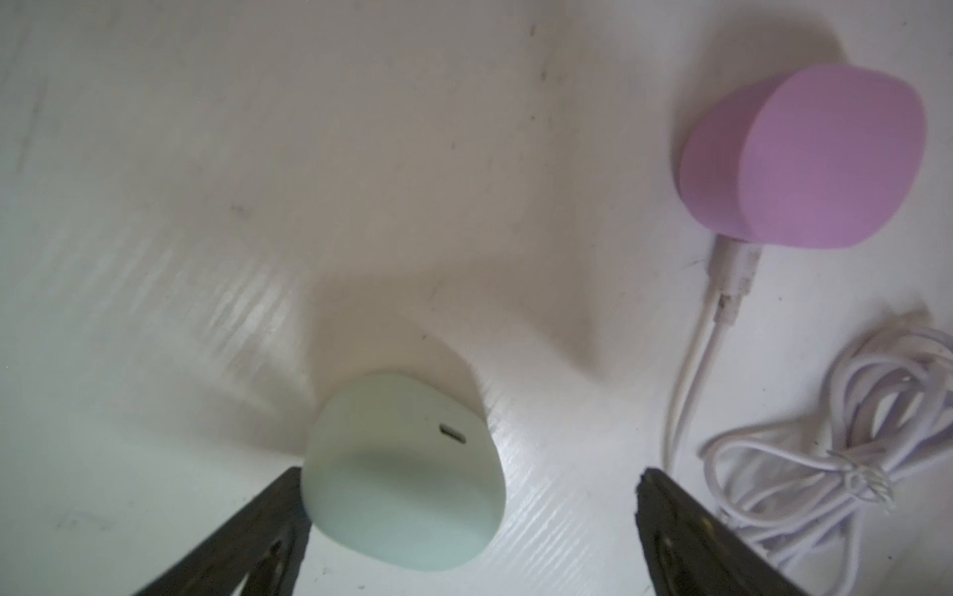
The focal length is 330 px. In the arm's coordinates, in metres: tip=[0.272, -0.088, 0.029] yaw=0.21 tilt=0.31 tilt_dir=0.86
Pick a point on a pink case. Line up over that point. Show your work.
Pink case: pixel (804, 159)
Going straight down, the gripper lands at: (475, 485)
Offset right in the image ≈ 0.082 m
Offset up in the image ≈ 0.082 m
Image right, in the arm's axes = (cos(yaw), sin(yaw)) = (cos(0.21), sin(0.21)) = (0.978, 0.208)
Image up, in the arm's axes = (-sin(yaw), cos(yaw)) = (-0.208, 0.978)
Move = offset right × image right + offset up × image up = 0.082 × (0.978, 0.208) + 0.082 × (-0.208, 0.978) = (0.063, 0.097) m
Goal = tip + move = (0.272, -0.088) + (0.063, 0.097) = (0.335, 0.009) m
Length of the move = √(0.063² + 0.097²) = 0.116 m
Lined up already (within 0.02 m)? 0.116 ≥ 0.02, so no
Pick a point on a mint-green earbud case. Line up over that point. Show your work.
Mint-green earbud case: pixel (401, 475)
Going straight down, the gripper lands at: (475, 485)
Offset right in the image ≈ -0.019 m
Offset up in the image ≈ 0.014 m
Image right, in the arm's axes = (cos(yaw), sin(yaw)) = (cos(0.21), sin(0.21)) = (0.978, 0.208)
Image up, in the arm's axes = (-sin(yaw), cos(yaw)) = (-0.208, 0.978)
Move = offset right × image right + offset up × image up = -0.019 × (0.978, 0.208) + 0.014 × (-0.208, 0.978) = (-0.021, 0.010) m
Goal = tip + move = (0.272, -0.088) + (-0.021, 0.010) = (0.251, -0.078) m
Length of the move = √((-0.021)² + 0.010²) = 0.023 m
Lined up already (within 0.02 m)? 0.023 ≥ 0.02, so no
